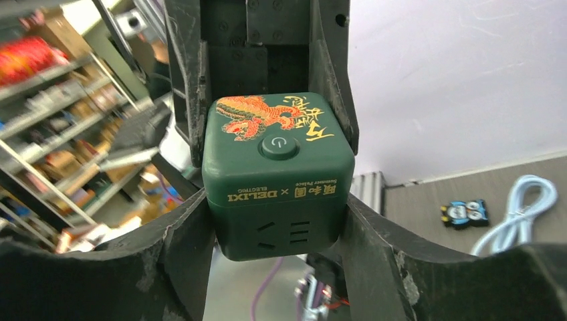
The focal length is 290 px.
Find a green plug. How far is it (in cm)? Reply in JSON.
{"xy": [278, 156], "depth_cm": 10.0}
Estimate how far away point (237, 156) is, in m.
0.101
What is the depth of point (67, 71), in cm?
328.4
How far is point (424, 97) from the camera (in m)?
0.588
